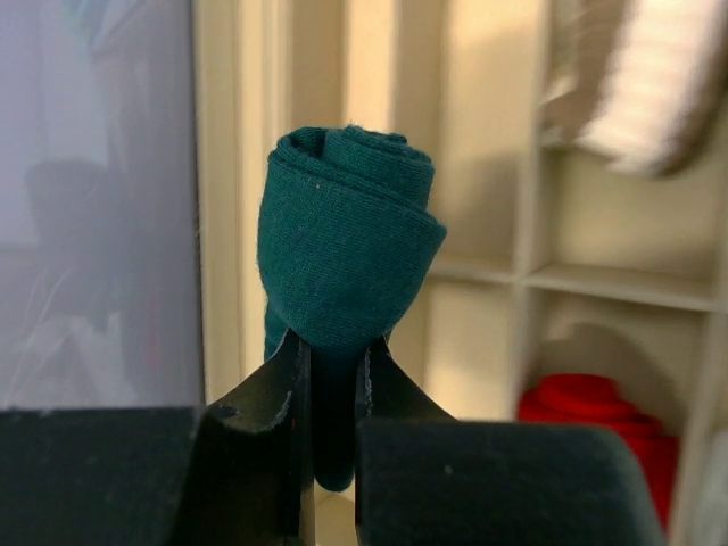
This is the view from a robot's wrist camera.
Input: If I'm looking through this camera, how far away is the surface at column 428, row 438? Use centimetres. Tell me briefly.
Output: Approximately 3.2 cm.
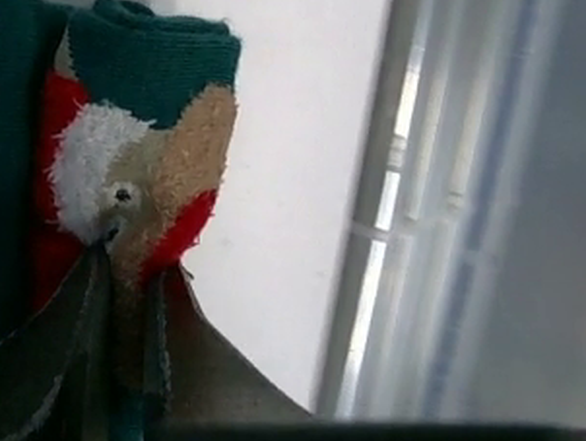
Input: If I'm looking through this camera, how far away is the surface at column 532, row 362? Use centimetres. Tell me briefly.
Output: Approximately 41.6 cm.
